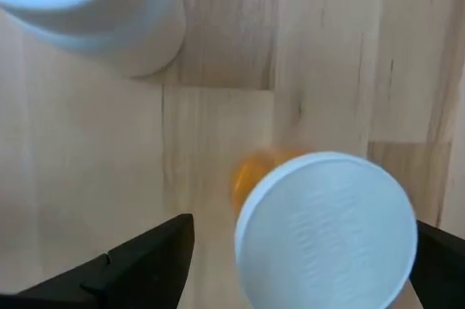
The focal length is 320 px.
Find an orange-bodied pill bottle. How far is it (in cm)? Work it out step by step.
Position in the image: (325, 245)
Edges: (235, 246), (417, 237)
Size in the image = √((417 - 235)² + (246 - 237)²) = 182 px
Actual size ≈ 4.5 cm
Distance from the camera = focal length × actual size / size in the image = 320 × 4.5 / 182 = 7.9 cm
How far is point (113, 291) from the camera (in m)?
0.061
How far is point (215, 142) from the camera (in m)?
0.129
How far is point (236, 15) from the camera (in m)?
0.122
